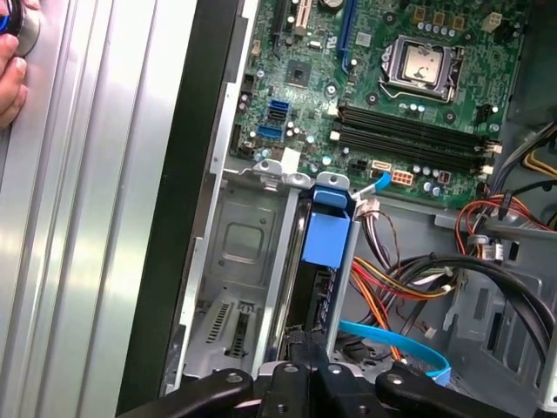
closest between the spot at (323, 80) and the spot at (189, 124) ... spot at (189, 124)
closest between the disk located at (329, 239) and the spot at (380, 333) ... disk located at (329, 239)
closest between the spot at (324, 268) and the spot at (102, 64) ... spot at (324, 268)
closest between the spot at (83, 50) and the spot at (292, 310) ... spot at (292, 310)
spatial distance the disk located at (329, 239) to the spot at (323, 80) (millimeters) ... 192
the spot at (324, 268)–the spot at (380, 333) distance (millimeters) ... 76
